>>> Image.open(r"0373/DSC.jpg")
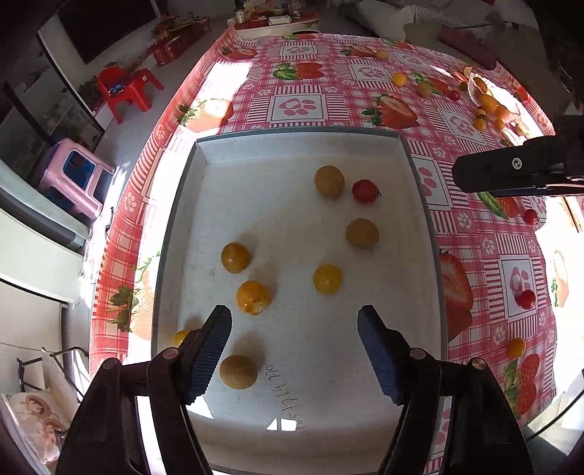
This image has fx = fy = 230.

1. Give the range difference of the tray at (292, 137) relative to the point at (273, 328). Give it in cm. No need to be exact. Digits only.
4
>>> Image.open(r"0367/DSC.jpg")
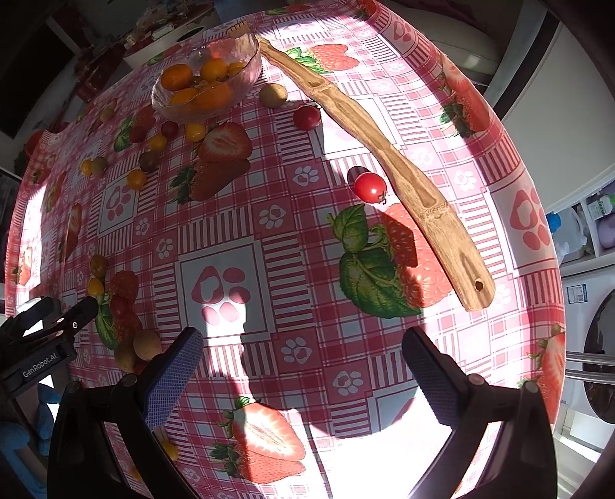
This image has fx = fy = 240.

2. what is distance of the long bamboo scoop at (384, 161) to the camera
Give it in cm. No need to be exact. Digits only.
16
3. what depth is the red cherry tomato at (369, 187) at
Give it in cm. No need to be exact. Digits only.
15
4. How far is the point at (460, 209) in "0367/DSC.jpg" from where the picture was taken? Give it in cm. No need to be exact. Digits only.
15
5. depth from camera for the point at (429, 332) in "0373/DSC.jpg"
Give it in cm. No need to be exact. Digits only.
14
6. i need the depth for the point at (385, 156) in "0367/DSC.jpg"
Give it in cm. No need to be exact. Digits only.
16
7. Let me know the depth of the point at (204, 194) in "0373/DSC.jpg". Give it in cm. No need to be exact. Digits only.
21
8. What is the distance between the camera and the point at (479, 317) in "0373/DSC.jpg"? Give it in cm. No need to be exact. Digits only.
15
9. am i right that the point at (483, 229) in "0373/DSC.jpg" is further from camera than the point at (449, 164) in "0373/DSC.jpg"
No.
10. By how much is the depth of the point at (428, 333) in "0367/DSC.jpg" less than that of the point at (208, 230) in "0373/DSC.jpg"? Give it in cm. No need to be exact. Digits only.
5
